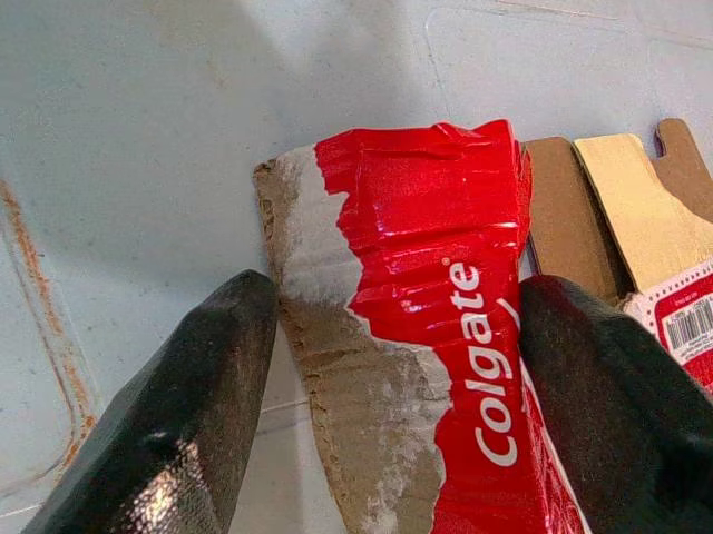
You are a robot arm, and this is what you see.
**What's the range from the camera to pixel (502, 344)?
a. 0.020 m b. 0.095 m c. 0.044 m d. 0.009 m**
b

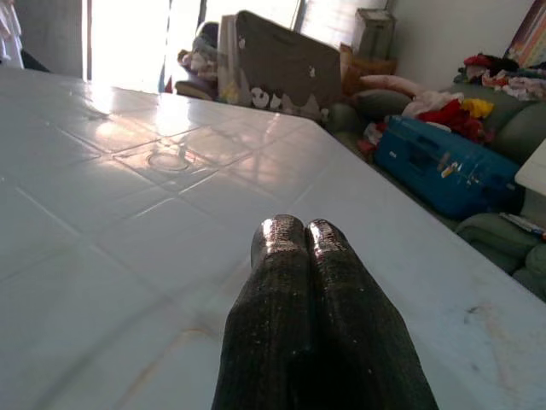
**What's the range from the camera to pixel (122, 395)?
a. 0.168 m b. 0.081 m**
a

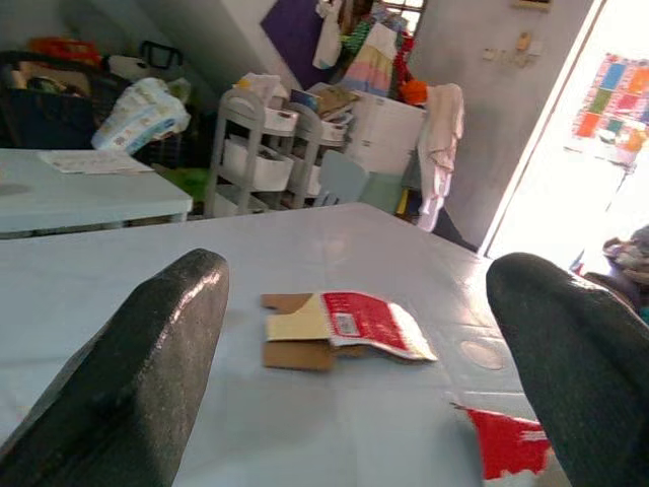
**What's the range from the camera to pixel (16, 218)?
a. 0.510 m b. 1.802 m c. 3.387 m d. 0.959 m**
d

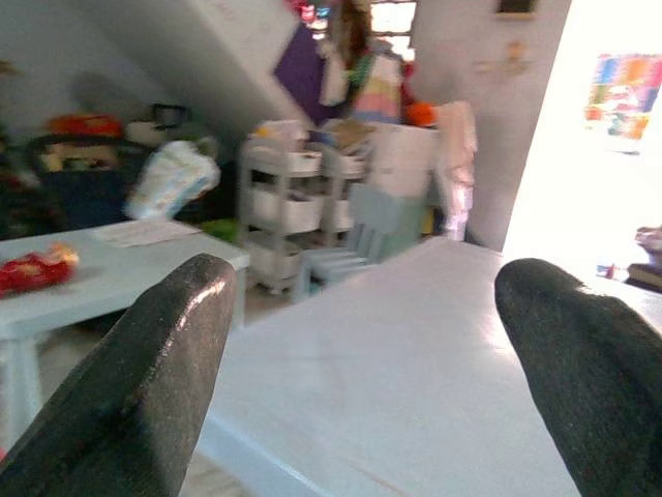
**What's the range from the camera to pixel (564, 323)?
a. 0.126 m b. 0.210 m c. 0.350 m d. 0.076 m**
d

